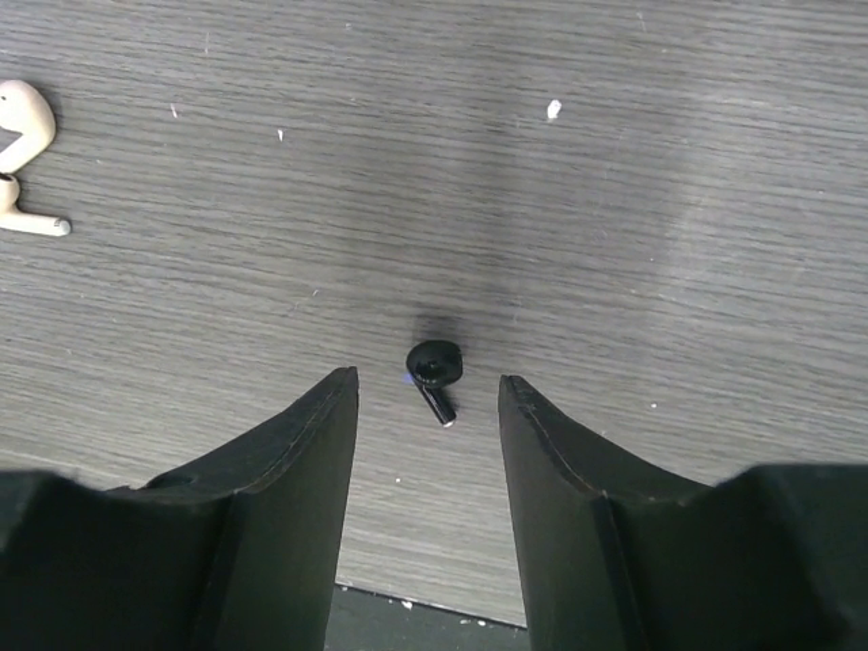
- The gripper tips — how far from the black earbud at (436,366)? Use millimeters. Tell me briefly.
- I estimate 17 mm.
